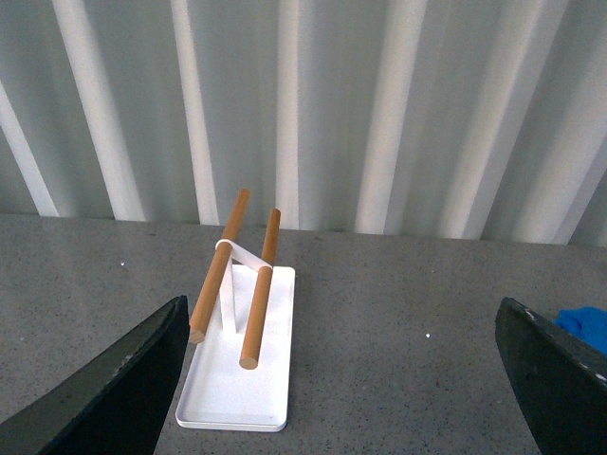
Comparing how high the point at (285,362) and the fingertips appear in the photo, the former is lower.
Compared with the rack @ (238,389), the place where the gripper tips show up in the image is higher.
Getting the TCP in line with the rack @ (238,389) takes 7.7 centimeters left and 27.6 centimeters down.
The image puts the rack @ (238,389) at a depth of 40.2 centimeters.
